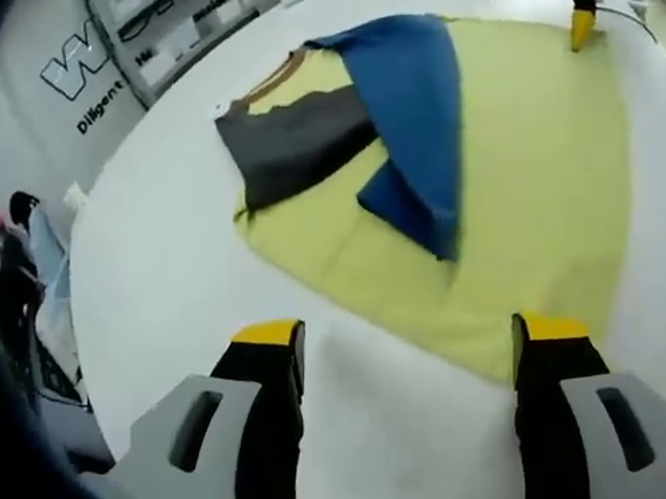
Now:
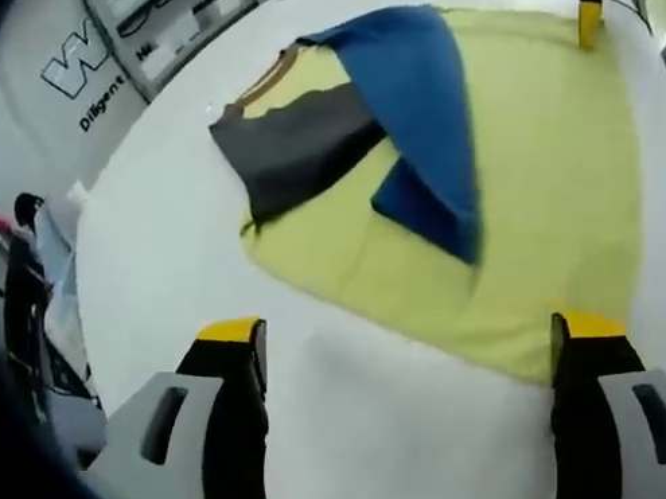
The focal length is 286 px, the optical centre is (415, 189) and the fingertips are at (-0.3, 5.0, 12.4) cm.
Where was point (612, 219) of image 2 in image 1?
[599, 223]
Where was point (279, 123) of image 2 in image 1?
[282, 119]
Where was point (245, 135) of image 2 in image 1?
[250, 129]
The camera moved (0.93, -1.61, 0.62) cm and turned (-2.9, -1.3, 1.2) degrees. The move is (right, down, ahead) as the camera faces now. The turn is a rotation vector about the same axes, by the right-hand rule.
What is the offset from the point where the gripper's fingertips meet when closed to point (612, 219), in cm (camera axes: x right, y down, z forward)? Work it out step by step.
Same point in image 1: (599, 223)
Lens distortion: too large to triangulate
Depth by eye ≈ 13.4 cm
Right of the camera ≈ 11.2 cm
Down from the camera ≈ 1.8 cm
Offset = (right, down, depth) - fingertips = (11.2, 1.8, 13.4) - (-0.3, 5.0, 12.4) = (11.5, -3.2, 1.0) cm
Between the fingers? no
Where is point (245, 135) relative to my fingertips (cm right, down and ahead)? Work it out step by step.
Same point in image 1: (250, 129)
Lens distortion: large, but it mostly cancels out here
Corrected for the turn = (250, 129) rotated by (2.9, 1.3, -1.2) degrees = (255, 118)
Parallax in y = 118 - 135 = -17 px
Pixels from centre = 118 - 189 = -71 px
Depth = (focal length * move down - pixels from centre * move ahead) / parallax = (286 * (-1.61) - (-71) * 0.62) / (-17) = (-460.46 - (-44.02)) / (-17) = -416.44 / (-17) = 24.5 cm
Right of the camera ≈ -16.9 cm
Down from the camera ≈ -5.4 cm
Offset = (right, down, depth) - fingertips = (-16.9, -5.4, 24.5) - (-0.3, 5.0, 12.4) = (-16.6, -10.4, 12.1) cm
Between the fingers? no
